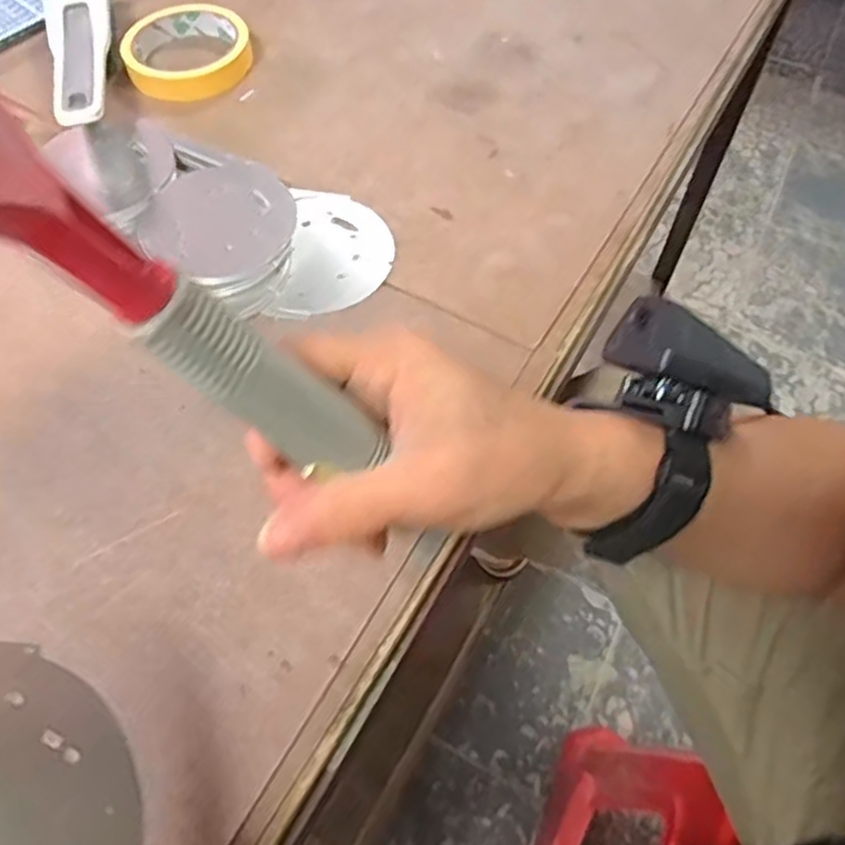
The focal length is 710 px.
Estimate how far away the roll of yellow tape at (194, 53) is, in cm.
54.7
